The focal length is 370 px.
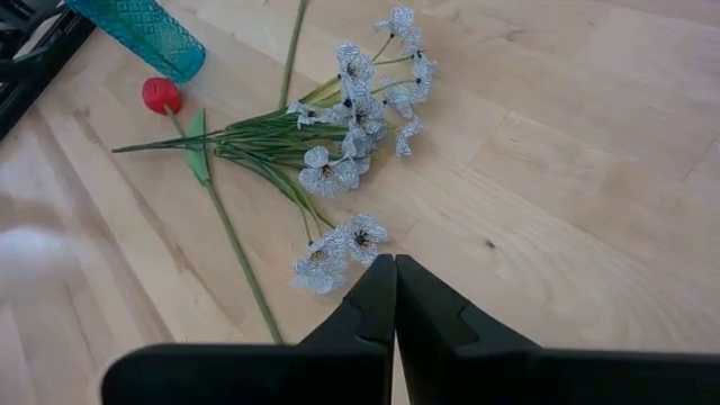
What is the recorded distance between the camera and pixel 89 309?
330mm

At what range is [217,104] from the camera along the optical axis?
360 mm

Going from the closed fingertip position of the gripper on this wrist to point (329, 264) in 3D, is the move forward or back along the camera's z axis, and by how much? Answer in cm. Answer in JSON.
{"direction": "forward", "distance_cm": 12.4}

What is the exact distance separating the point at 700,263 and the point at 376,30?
270 millimetres

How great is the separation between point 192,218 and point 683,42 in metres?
0.369

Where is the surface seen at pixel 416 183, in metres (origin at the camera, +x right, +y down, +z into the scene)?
(0.037, -0.014, 0.244)

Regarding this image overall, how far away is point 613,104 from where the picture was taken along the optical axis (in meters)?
0.212

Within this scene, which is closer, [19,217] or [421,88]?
[421,88]

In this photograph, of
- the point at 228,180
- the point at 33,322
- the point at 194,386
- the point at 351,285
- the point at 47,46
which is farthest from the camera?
the point at 47,46

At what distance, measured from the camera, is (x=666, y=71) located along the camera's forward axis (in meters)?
0.207

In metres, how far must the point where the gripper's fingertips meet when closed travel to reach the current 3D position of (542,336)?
0.125

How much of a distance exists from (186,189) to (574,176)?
1.025 ft

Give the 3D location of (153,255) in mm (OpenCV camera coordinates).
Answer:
(-186, 46, 321)

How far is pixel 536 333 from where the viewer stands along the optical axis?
0.617ft

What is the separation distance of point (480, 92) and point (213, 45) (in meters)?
0.307

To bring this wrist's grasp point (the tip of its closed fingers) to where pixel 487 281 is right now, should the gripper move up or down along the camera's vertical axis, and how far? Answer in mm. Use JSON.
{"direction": "down", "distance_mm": 26}

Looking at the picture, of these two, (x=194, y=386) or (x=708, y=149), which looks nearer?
(x=194, y=386)

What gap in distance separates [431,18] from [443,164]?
0.133m

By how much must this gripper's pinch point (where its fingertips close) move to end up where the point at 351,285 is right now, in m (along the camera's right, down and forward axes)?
(-0.017, 0.035, 0.128)

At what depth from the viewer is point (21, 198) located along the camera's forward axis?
451 millimetres

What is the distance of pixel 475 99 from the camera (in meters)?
0.249

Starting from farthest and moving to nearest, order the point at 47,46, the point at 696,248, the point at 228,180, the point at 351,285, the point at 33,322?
the point at 47,46 > the point at 33,322 > the point at 228,180 > the point at 351,285 > the point at 696,248

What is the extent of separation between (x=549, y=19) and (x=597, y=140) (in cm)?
9.9

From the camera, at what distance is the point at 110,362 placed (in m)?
0.298

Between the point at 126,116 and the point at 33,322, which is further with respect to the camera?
the point at 126,116

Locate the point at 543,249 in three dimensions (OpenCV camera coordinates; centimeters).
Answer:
(10.2, 2.5, 20.0)

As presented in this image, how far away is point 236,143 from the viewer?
0.318m
